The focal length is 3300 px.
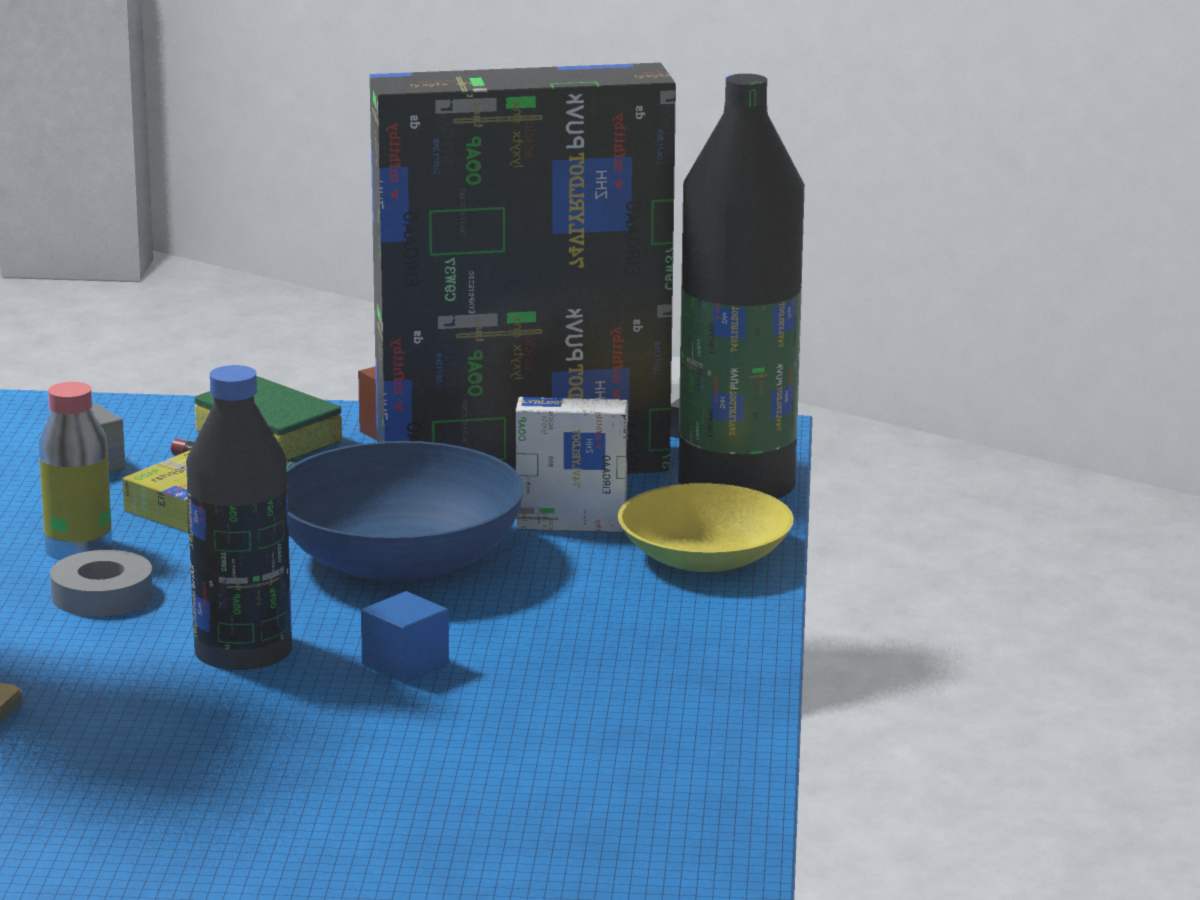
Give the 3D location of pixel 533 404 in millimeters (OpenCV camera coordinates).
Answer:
(-48, -33, 2359)

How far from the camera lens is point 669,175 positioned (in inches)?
94.47

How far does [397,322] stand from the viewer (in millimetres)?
2406

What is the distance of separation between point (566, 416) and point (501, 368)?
10.4 centimetres

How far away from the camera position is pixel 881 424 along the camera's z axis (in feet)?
16.236

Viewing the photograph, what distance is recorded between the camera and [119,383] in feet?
16.695

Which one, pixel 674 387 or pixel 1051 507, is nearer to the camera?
pixel 674 387

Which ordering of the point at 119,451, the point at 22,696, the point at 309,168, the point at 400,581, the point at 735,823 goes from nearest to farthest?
1. the point at 735,823
2. the point at 22,696
3. the point at 400,581
4. the point at 119,451
5. the point at 309,168

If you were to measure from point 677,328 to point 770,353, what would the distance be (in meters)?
2.728

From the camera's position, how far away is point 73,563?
227.6 cm

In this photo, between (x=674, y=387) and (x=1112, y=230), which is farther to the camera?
(x=1112, y=230)

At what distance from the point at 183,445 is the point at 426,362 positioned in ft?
0.699

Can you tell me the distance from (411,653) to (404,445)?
284 millimetres

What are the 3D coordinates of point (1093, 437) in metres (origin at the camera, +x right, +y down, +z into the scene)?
(0.713, -0.018, 4.763)

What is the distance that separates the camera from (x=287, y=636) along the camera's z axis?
7.153ft

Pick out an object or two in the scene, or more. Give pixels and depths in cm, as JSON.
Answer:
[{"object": "bottle", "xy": [741, 301], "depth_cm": 237.0}, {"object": "bowl", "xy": [401, 506], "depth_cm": 238.7}]

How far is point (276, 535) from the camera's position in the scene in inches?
84.40

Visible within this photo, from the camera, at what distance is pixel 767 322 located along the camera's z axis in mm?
2380
